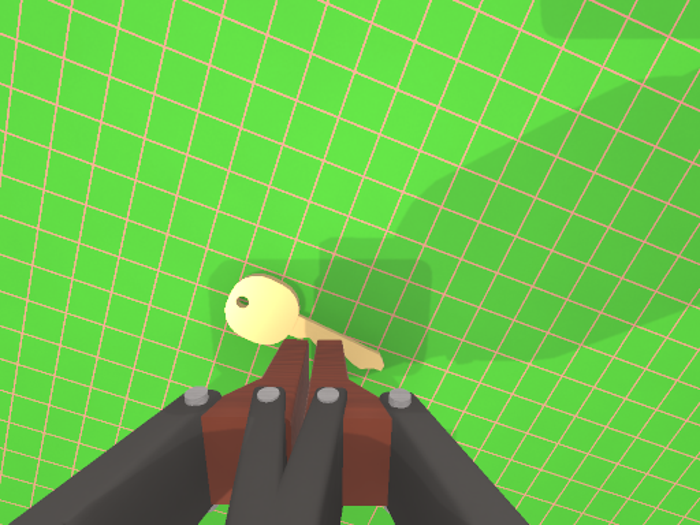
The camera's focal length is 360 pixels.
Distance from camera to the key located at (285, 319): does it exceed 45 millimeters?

Yep

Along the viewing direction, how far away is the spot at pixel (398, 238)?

About 107 millimeters from the camera.

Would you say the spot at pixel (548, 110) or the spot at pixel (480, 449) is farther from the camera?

Looks like the spot at pixel (480, 449).

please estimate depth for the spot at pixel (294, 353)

It's roughly 96 millimeters from the lens.

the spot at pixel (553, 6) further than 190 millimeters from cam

Nope

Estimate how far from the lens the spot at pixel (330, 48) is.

Around 94 millimeters.

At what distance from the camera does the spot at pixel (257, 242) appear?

107 millimeters from the camera.

